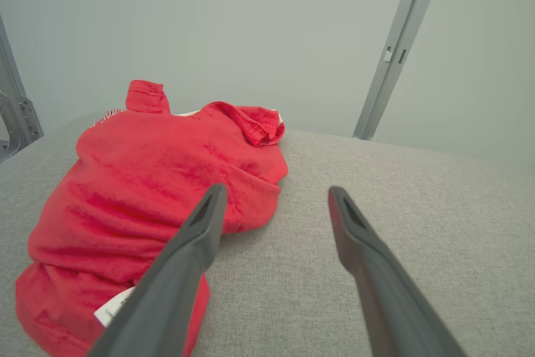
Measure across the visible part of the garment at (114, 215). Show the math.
Real size: about 31.4 cm
Opposite edges: (15, 291), (258, 107)
Apparent size = sqrt((258 - 15)^2 + (291 - 107)^2) = 305 px
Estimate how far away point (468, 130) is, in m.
0.76
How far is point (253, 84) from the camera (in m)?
0.68
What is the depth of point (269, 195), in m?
0.23
